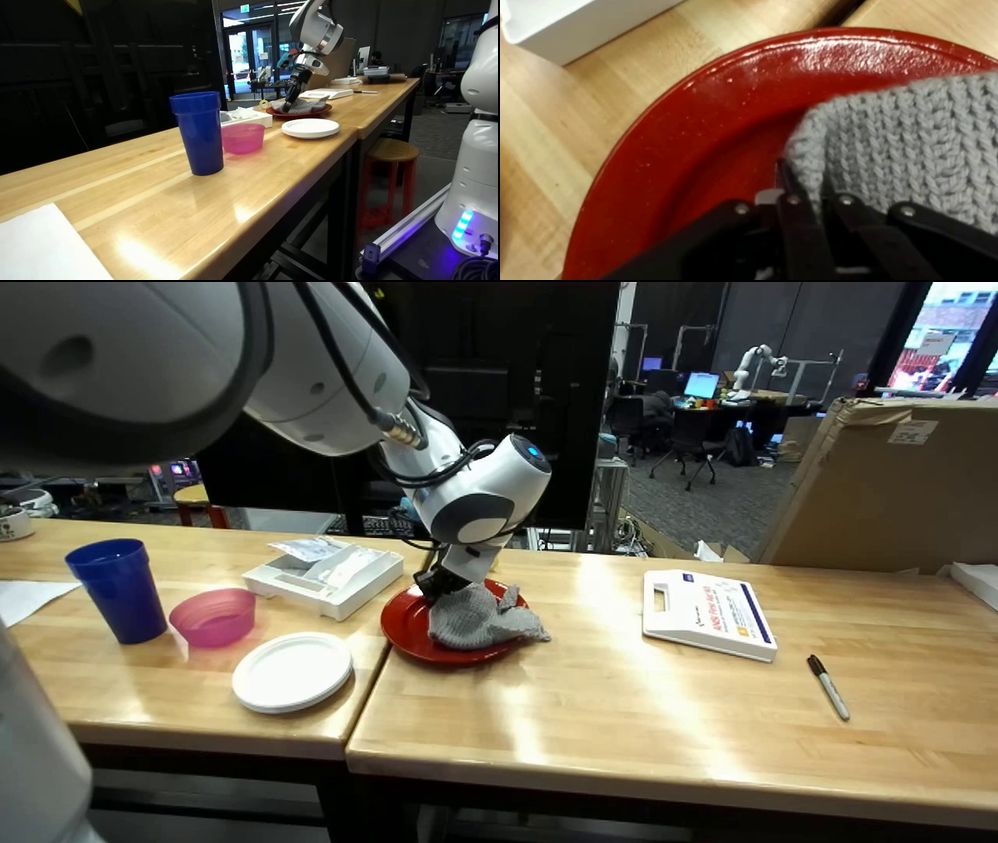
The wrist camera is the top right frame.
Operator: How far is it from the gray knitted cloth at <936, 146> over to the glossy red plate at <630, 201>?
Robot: 14.2 centimeters.
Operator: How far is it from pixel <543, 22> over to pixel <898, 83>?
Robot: 17.8 centimeters.
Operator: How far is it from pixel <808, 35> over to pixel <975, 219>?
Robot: 10.8 centimeters.
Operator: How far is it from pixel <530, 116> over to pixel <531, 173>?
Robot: 3.5 centimeters.
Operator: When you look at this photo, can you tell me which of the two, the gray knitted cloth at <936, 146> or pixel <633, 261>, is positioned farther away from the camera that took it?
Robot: The gray knitted cloth at <936, 146>.
